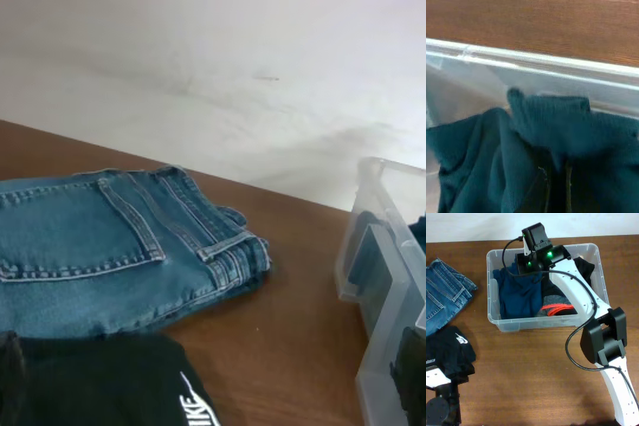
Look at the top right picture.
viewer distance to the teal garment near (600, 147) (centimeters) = 11.0
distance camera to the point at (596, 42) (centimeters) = 21.3
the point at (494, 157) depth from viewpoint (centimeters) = 15.0
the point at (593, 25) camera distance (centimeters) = 21.7
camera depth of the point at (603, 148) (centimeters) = 11.0
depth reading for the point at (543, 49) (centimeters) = 23.6
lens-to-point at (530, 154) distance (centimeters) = 12.3
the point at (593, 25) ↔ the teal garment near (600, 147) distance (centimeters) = 16.4
